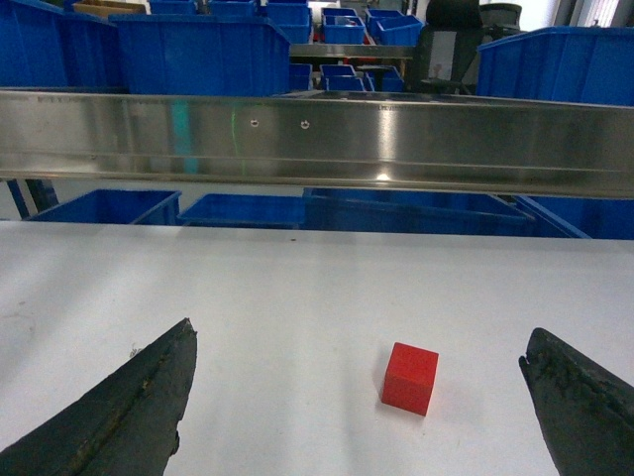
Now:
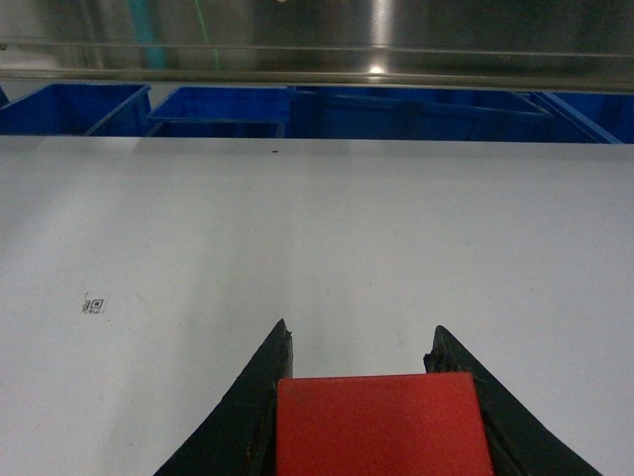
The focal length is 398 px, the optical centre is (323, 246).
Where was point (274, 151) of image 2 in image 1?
[293, 239]
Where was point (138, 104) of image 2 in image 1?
[169, 207]
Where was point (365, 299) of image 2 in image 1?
[367, 356]
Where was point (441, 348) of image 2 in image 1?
on the gripper
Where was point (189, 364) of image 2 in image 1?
[217, 401]
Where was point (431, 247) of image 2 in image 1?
[424, 316]
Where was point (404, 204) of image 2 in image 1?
[402, 283]
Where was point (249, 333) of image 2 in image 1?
[268, 379]
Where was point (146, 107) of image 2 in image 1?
[175, 210]
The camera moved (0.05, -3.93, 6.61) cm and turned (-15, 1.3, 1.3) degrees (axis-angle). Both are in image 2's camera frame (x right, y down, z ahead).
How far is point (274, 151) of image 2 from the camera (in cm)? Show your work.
In image 1: (293, 239)
Lens distortion: small
Corrected for the turn = (293, 239) rotated by (15, -1.3, -1.3) degrees = (281, 133)
Shift in y = 133 - 151 = -18 px
Pixels from centre = 133 - 246 = -113 px
Depth = (focal length × move down - pixels from centre × move ahead) / shift = (398 × (-3.93) - (-113) × 6.61) / (-18) = (-1564.14 - (-746.93)) / (-18) = -817.21 / (-18) = 45.4 cm
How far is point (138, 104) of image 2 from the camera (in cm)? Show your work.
In image 1: (169, 207)
Lens distortion: small
Corrected for the turn = (169, 207) rotated by (15, -1.3, -1.3) degrees = (146, 100)
Shift in x = 146 - 138 = 8 px, too small to triangulate
Depth ≈ 128.8 cm
